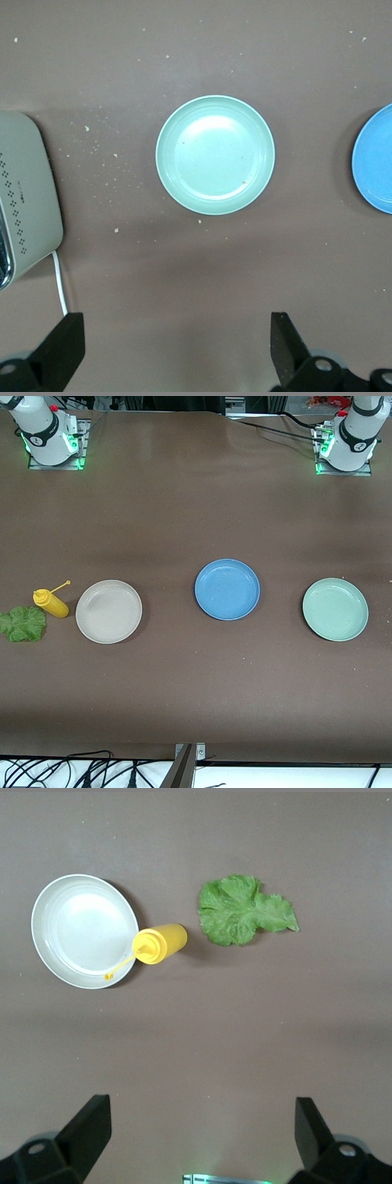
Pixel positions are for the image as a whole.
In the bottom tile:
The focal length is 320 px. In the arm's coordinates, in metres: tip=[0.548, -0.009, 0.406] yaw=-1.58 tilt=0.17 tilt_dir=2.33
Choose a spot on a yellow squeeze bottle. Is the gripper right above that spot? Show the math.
Yellow squeeze bottle: at (158, 945)
Spot straight below the gripper: (245, 970)
Gap right in the image ≈ -0.106 m
Gap up in the image ≈ 0.058 m
Image right, in the arm's axes = (cos(yaw), sin(yaw)) = (cos(-1.58), sin(-1.58)) = (-0.009, -1.000)
Image up, in the arm's axes = (-sin(yaw), cos(yaw)) = (1.000, -0.009)
Move = gap right × image right + gap up × image up = -0.106 × (-0.009, -1.000) + 0.058 × (1.000, -0.009) = (0.059, 0.105) m
Target = tip + move = (0.548, -0.009) + (0.059, 0.105) = (0.607, 0.096) m
Distance to move = √(0.059² + 0.105²) = 0.120 m
Lined up (within 0.02 m)? 0.120 ≥ 0.02, so no
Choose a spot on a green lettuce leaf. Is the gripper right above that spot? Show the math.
Green lettuce leaf: at (244, 910)
Spot straight below the gripper: (245, 970)
Gap right in the image ≈ -0.002 m
Gap up in the image ≈ 0.104 m
Image right, in the arm's axes = (cos(yaw), sin(yaw)) = (cos(-1.58), sin(-1.58)) = (-0.009, -1.000)
Image up, in the arm's axes = (-sin(yaw), cos(yaw)) = (1.000, -0.009)
Move = gap right × image right + gap up × image up = -0.002 × (-0.009, -1.000) + 0.104 × (1.000, -0.009) = (0.104, 0.001) m
Target = tip + move = (0.548, -0.009) + (0.104, 0.001) = (0.652, -0.008) m
Distance to move = √(0.104² + 0.001²) = 0.104 m
Lined up (within 0.02 m)? 0.104 ≥ 0.02, so no
